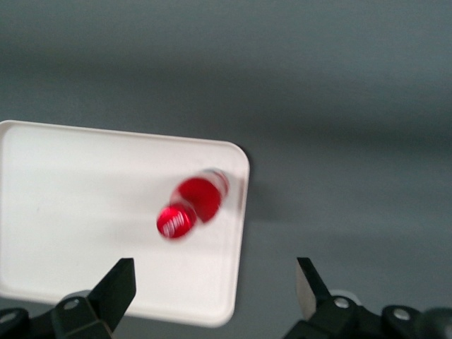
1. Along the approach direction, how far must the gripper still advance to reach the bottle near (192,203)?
~9.7 cm.
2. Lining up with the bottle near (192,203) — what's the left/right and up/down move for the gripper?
Left by 2.5 cm, up by 1.0 cm.
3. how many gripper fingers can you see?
two
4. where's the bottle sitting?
It's lying on the white tray, near the tray's right edge.
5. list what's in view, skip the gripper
red bottle, white tray, grey surface
